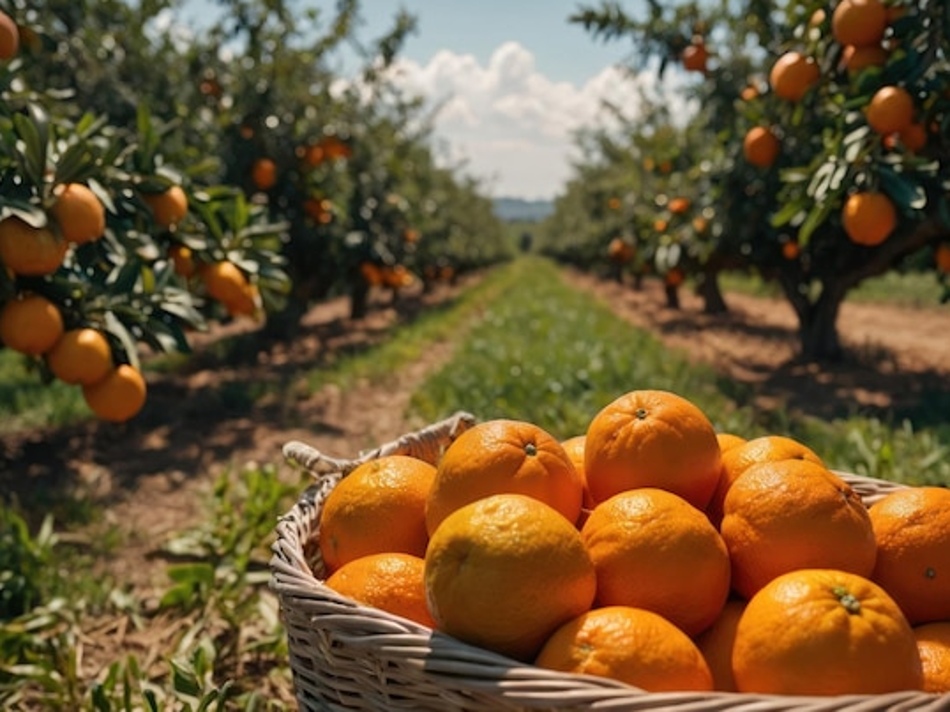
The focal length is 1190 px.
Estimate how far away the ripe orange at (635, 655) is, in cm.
55.1
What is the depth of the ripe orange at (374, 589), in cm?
62.2
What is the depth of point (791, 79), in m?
1.364
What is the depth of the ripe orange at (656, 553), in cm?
59.4
